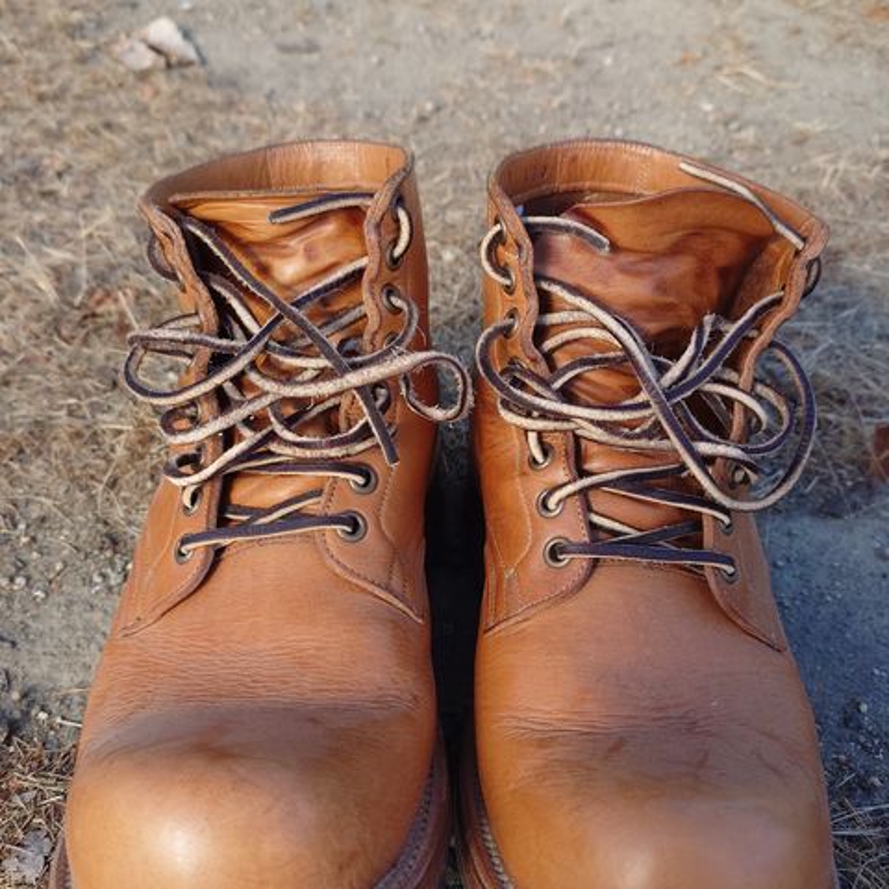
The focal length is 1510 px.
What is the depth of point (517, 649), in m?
0.43
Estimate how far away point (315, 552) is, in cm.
43.0
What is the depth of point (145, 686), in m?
0.41
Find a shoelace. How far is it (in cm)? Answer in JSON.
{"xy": [651, 413], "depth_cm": 43.5}
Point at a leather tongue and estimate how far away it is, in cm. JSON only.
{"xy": [652, 297], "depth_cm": 44.9}
